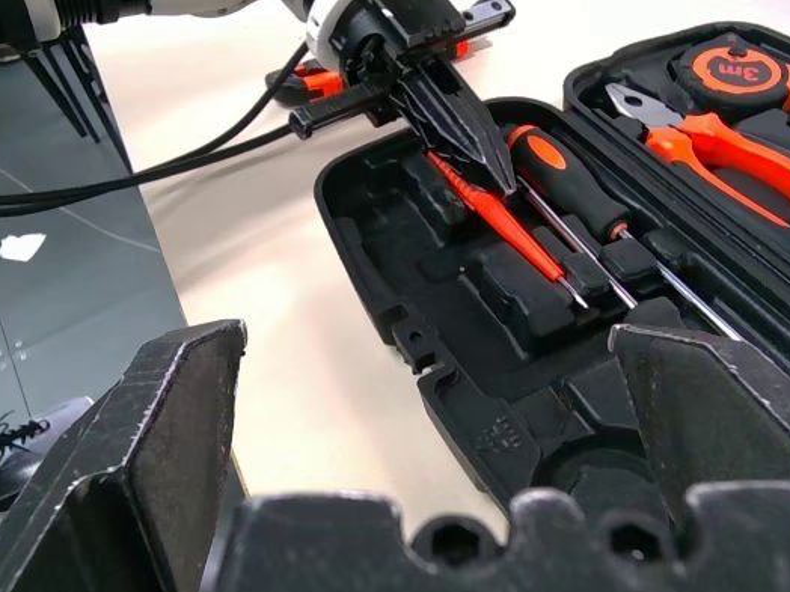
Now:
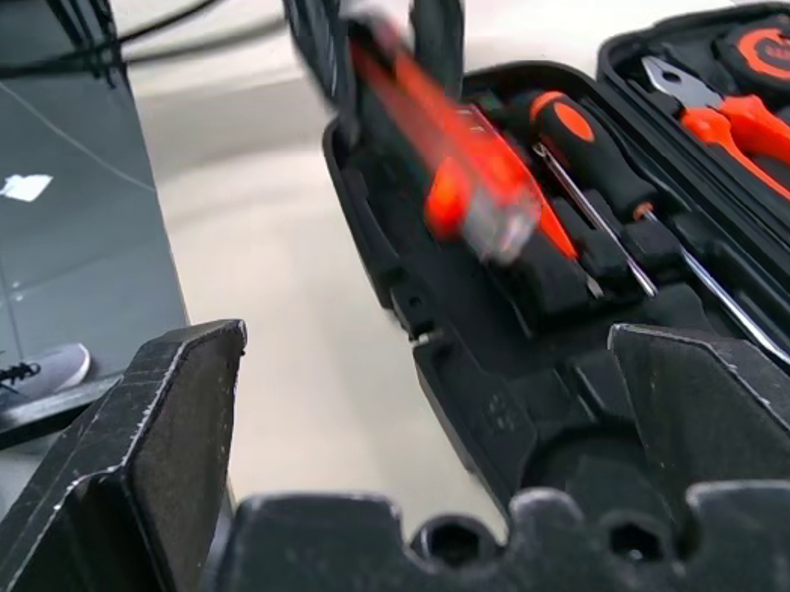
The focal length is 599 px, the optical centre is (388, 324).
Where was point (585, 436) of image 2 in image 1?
[585, 448]
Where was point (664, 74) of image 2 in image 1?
[626, 99]
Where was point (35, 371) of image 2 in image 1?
[45, 427]
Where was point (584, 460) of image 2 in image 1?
[585, 470]
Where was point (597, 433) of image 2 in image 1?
[596, 444]
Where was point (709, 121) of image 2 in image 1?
[672, 140]
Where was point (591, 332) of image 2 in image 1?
[582, 349]
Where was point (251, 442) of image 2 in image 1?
[273, 482]
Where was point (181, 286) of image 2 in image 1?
hidden
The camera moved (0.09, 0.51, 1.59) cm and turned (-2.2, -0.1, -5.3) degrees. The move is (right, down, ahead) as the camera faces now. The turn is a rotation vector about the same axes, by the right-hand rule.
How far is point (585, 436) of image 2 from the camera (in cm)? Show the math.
Same point in image 1: (585, 448)
Lens distortion: small
Corrected for the turn = (585, 448) rotated by (2.2, 0.1, 5.3) degrees = (573, 442)
Parallax in x = 573 - 585 = -12 px
Pixels from centre = 573 - 388 = 185 px
Depth = (focal length * move right - pixels from centre * move ahead) / parallax = (599 * 0.09 - 185 * 1.59) / (-12) = (53.91 - 294.15) / (-12) = -240.24 / (-12) = 20.0 cm
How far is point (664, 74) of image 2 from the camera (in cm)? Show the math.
Same point in image 1: (626, 99)
Lens distortion: small
Corrected for the turn = (626, 99) rotated by (2.2, 0.1, 5.3) degrees = (652, 96)
Parallax in y = 96 - 74 = 22 px
Pixels from centre = 96 - 324 = -228 px
Depth = (focal length * move down - pixels from centre * move ahead) / parallax = (599 * 0.51 - (-228) * 1.59) / 22 = (305.49 - (-362.52)) / 22 = 668.01 / 22 = 30.4 cm
